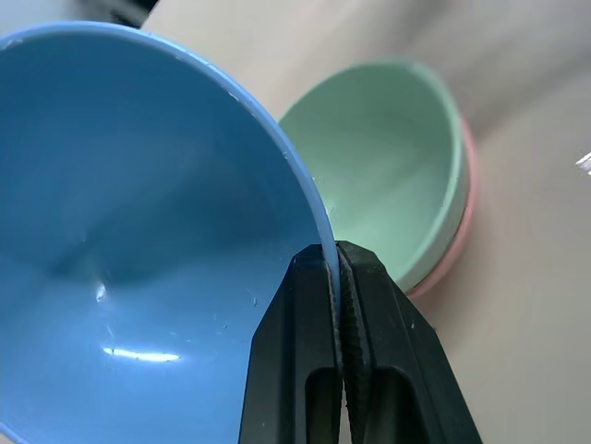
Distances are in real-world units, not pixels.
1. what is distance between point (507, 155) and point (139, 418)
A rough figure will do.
22 centimeters
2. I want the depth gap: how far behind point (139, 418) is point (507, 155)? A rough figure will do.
7 centimeters
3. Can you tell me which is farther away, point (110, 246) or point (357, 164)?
point (357, 164)
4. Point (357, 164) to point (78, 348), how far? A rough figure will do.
18 centimeters
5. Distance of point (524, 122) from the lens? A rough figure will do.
20 centimeters
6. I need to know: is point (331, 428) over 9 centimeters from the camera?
no
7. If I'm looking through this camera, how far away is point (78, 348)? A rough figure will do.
14 centimeters
